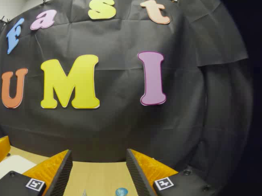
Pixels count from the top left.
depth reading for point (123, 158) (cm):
71.7
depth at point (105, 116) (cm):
67.8
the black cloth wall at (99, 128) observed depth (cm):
67.8
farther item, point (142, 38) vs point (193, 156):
point (193, 156)
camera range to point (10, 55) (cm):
63.0
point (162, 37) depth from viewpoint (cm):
72.9
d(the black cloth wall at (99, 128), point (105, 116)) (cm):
8.2
